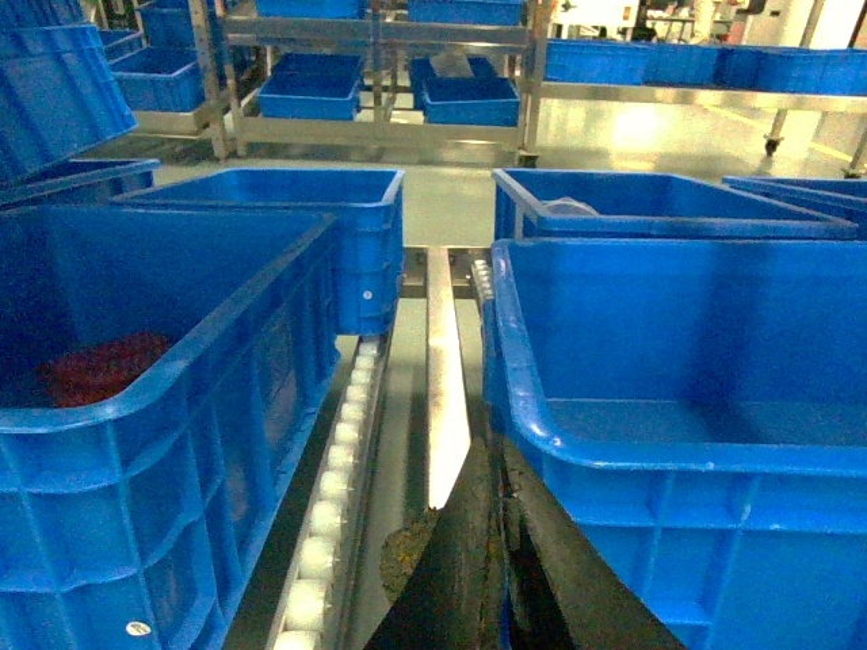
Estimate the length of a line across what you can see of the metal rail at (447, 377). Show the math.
Actual size ≈ 3.7 cm
Edges: (427, 377), (462, 377)
Apparent size = 462 − 427 = 35 px
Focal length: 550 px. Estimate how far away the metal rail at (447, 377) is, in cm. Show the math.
Distance from the camera = focal length × actual size / apparent size = 550 × 3.7 / 35 = 58.1 cm
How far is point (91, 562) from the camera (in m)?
0.216
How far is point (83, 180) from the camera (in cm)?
78.6
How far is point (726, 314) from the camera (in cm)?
49.9
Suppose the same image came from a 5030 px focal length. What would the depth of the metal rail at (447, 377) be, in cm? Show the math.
Distance from the camera = focal length × actual size / apparent size = 5030 × 3.7 / 35 = 531.7 cm
